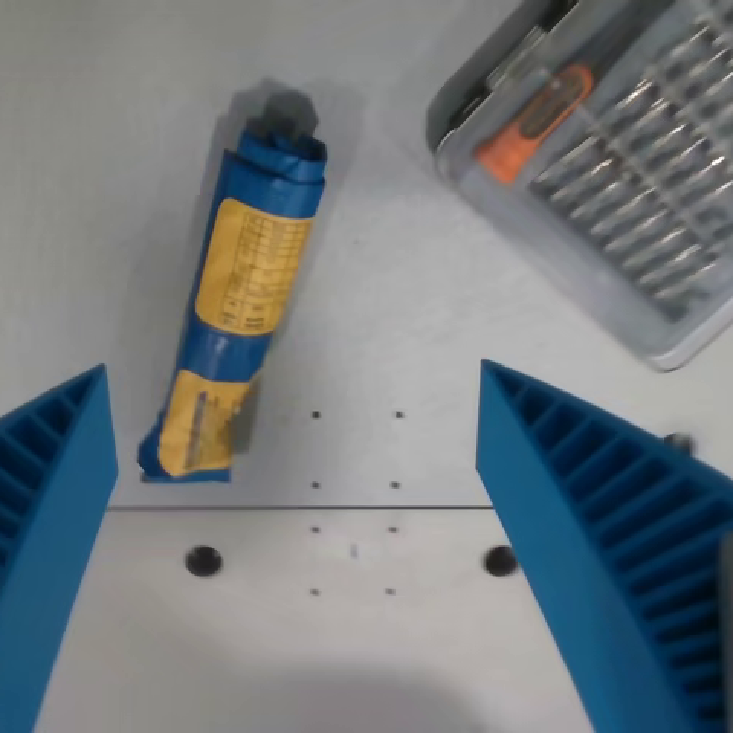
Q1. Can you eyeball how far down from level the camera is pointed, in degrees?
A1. 63 degrees

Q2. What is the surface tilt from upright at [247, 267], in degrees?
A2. 84 degrees

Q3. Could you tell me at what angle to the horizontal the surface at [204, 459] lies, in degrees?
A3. 31 degrees

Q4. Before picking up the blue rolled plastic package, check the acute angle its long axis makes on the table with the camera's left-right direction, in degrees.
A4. 71 degrees

